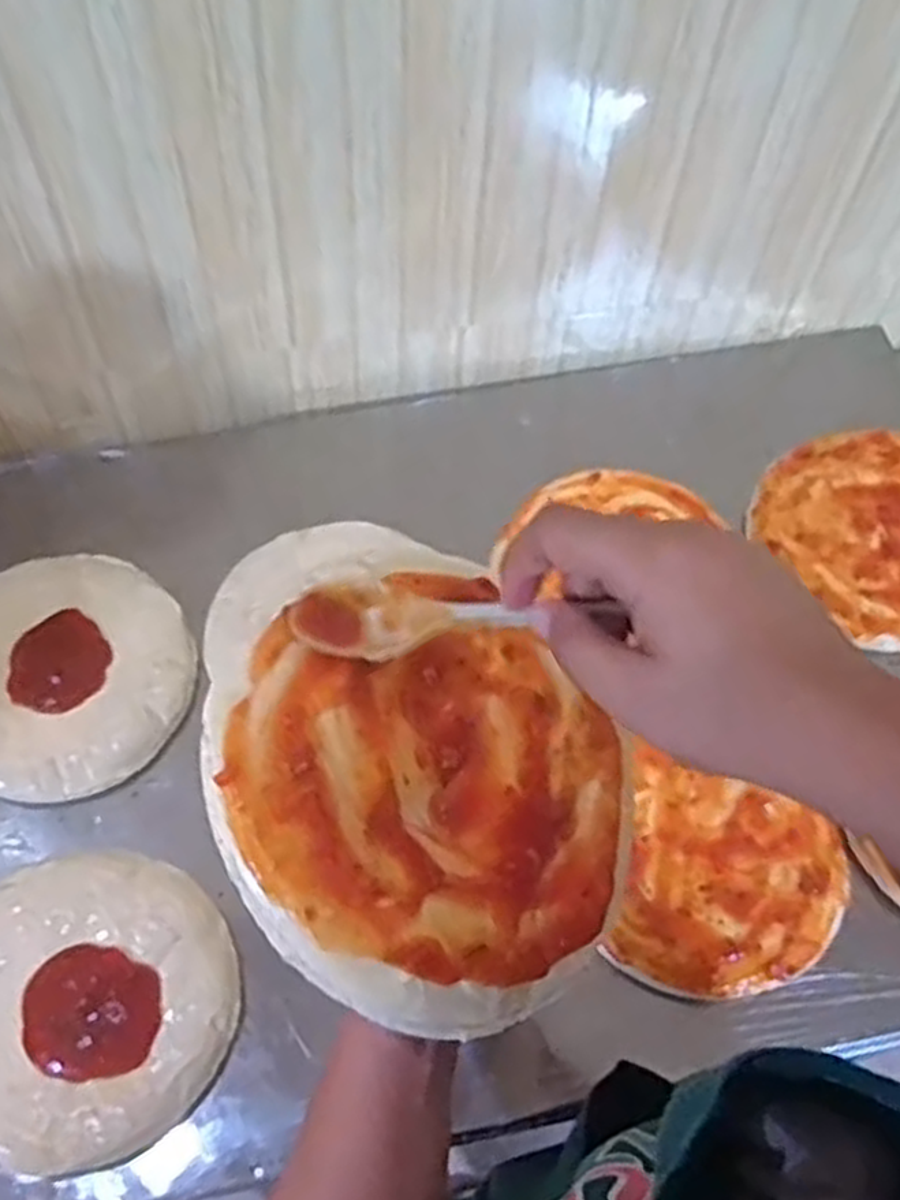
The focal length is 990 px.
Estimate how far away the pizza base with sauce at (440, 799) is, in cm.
40.0
